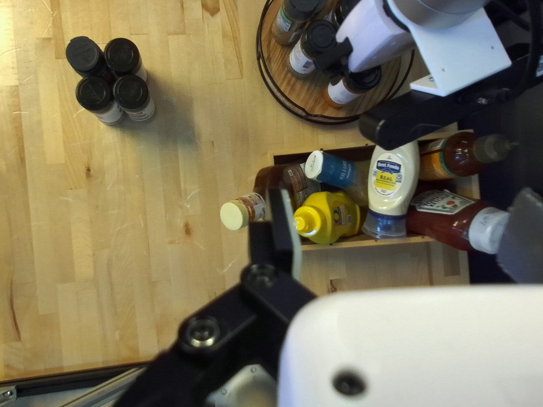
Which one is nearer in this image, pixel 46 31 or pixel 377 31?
pixel 377 31

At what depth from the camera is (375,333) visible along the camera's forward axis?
8.3 centimetres

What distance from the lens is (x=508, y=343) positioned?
3.11 inches

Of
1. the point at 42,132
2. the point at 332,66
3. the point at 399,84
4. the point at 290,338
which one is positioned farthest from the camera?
the point at 399,84

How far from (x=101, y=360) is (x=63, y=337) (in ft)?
0.223

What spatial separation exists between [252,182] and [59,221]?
30.0 cm

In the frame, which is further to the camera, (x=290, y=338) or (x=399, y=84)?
(x=399, y=84)

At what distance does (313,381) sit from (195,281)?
0.561m

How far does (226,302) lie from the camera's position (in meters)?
0.113

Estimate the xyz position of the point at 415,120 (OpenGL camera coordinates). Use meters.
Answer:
(0.132, 0.077, -0.378)

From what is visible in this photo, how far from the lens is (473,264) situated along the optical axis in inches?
28.90

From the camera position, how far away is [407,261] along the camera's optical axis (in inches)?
26.66

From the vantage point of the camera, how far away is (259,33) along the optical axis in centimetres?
60.6

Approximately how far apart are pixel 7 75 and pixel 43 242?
0.838ft

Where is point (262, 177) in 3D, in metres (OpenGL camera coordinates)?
(-0.013, 0.035, -0.526)

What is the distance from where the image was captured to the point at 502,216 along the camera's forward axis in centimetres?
44.4

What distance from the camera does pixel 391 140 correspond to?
386mm

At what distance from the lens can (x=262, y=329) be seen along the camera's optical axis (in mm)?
114

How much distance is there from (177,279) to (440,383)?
22.54 inches

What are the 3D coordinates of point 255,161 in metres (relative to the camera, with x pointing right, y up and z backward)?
(-0.026, 0.066, -0.629)

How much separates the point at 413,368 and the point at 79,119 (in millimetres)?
615

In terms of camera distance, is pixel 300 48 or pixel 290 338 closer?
pixel 290 338

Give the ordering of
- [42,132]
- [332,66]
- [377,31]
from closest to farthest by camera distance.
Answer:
[377,31], [332,66], [42,132]
